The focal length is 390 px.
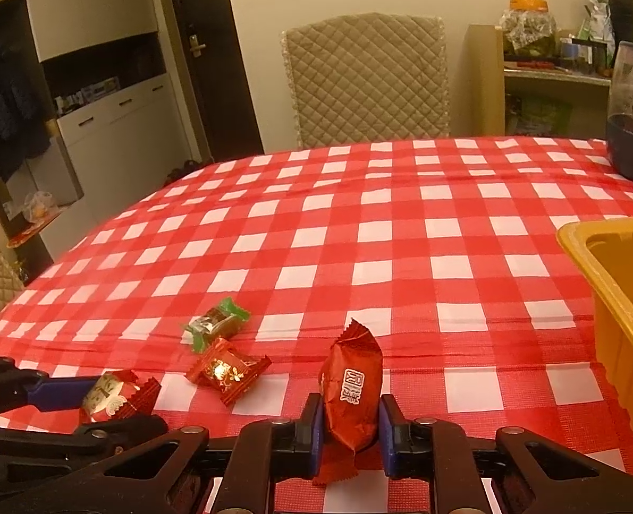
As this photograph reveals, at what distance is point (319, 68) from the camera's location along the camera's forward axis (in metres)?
0.986

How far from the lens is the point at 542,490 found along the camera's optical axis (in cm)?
5.3

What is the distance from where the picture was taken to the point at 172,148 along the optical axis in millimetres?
2808

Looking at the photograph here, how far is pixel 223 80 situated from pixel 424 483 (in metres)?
3.137

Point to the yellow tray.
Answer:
[618, 281]

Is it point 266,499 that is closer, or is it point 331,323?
point 266,499

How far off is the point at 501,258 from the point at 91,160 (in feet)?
7.686

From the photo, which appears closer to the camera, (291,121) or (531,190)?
(531,190)

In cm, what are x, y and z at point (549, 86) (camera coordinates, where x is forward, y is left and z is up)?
(103.6, -72.5, 57.6)

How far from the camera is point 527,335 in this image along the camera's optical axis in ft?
0.641

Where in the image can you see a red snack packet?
(351,393)

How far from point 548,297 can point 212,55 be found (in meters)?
3.108

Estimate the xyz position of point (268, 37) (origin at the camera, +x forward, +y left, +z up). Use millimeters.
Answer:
(1168, 169, 730)

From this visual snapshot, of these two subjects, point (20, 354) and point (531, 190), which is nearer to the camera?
point (20, 354)

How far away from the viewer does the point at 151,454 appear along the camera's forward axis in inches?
2.97

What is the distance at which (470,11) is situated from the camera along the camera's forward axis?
3.209 ft

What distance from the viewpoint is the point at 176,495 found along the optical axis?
0.062 meters

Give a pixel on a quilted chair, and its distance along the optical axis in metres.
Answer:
[368,79], 0.984 metres

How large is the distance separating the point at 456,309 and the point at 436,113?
0.904m

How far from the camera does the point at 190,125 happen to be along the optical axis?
2.923m
